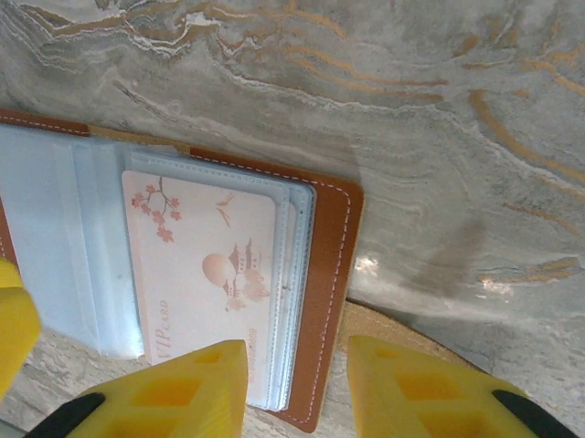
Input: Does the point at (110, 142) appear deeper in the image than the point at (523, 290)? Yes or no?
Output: yes
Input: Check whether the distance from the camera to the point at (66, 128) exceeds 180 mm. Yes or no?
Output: no
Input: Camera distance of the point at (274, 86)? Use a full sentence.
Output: The camera's distance to the point at (274, 86) comes out to 101 mm.
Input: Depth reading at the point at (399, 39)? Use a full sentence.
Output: Looking through the camera, the point at (399, 39) is about 86 mm away.
